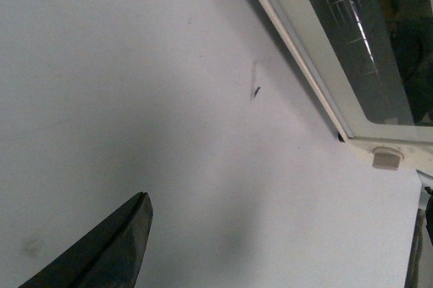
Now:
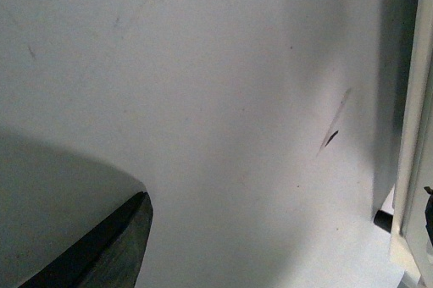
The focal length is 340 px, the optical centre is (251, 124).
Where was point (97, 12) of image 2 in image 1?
[114, 78]
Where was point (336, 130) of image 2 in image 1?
[258, 86]
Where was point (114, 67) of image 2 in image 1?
[127, 94]
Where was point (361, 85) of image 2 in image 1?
[264, 56]
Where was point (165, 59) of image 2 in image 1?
[143, 84]
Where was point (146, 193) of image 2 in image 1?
on the gripper
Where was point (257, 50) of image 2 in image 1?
[182, 65]
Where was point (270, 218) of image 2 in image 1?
[234, 144]
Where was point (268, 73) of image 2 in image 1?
[193, 73]
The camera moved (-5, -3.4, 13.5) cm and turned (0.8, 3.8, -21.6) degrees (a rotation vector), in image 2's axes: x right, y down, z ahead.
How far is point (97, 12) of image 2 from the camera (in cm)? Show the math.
Match in image 1: (114, 78)
Lens distortion: small
Corrected for the turn = (114, 78) rotated by (-0.8, -3.8, 21.6) degrees = (115, 29)
Shift in x = 115 − 97 = 18 px
Pixels from centre = 115 − 251 = -136 px
Depth = (focal length × move right − pixels from centre × move ahead) / shift = (340 × (-5) − (-136) × 13.5) / 18 = (-1700 − (-1836)) / 18 = 136 / 18 = 7.6 cm
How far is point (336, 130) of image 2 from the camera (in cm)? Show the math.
Match in image 1: (258, 86)
Lens distortion: small
Corrected for the turn = (258, 86) rotated by (-0.8, -3.8, 21.6) degrees = (249, 92)
Shift in x = 249 − 336 = -87 px
Pixels from centre = 249 − 251 = -2 px
Depth = (focal length × move right − pixels from centre × move ahead) / shift = (340 × (-5) − (-2) × 13.5) / (-87) = (-1700 − (-27)) / (-87) = -1673 / (-87) = 19.2 cm
